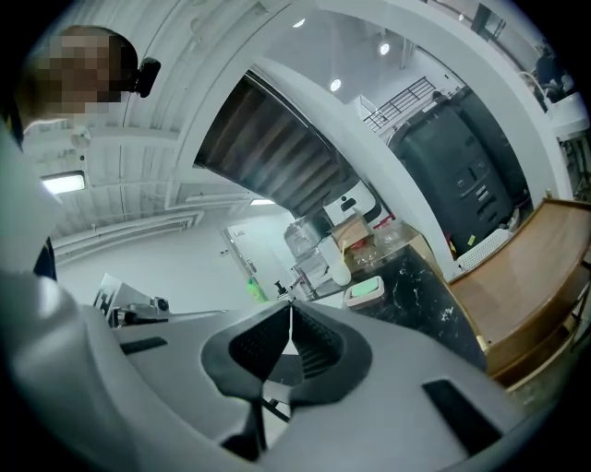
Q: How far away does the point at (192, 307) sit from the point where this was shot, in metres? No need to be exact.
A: about 1.73 m
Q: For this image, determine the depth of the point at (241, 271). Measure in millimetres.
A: about 2668 mm
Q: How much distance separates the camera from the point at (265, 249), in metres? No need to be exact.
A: about 3.43 m
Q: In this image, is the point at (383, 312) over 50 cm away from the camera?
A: no
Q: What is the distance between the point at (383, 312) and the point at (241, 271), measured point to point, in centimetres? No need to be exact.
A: about 279 cm
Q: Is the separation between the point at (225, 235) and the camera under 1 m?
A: no
